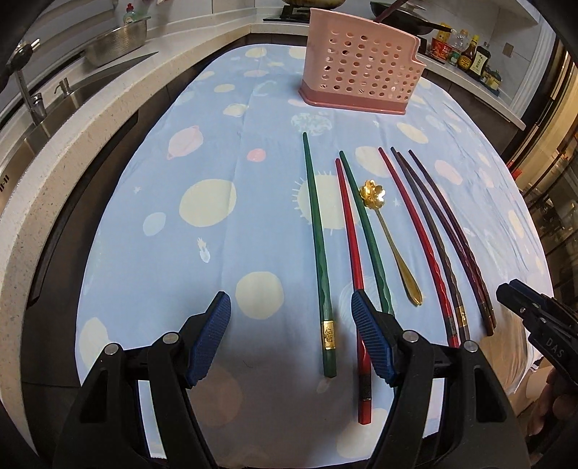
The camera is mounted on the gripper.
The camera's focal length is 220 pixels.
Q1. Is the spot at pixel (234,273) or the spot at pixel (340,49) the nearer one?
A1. The spot at pixel (234,273)

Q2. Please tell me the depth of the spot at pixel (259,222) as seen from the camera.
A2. About 17.6 centimeters

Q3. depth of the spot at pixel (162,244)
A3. About 15.9 centimeters

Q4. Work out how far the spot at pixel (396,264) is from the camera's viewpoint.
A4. About 16.8 centimeters

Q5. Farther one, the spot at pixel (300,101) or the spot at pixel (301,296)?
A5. The spot at pixel (300,101)

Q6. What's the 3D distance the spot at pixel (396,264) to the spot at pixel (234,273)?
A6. About 12.8 centimeters

